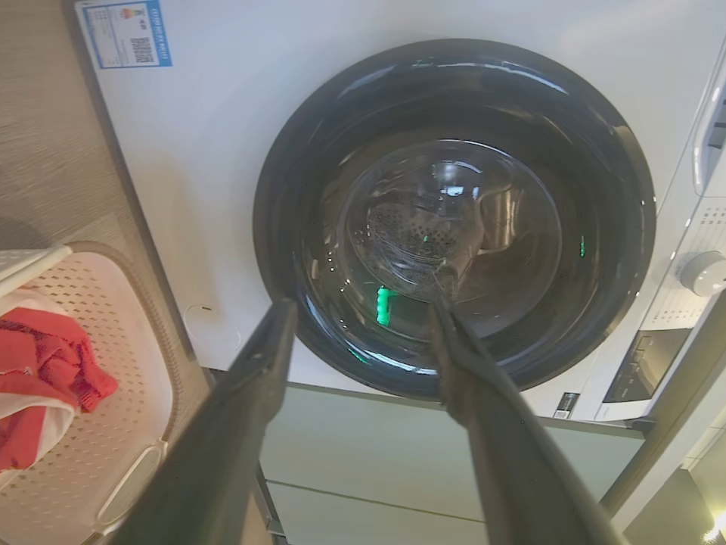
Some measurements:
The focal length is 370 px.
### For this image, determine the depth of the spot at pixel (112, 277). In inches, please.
15.5 in or so.

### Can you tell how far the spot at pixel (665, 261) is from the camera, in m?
0.423 m or so.

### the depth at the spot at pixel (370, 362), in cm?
57.6 cm or so.

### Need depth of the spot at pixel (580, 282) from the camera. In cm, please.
43.8 cm or so.

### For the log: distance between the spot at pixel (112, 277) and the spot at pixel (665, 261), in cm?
It comes to 62.3 cm.

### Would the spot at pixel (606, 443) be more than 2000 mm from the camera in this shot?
No.

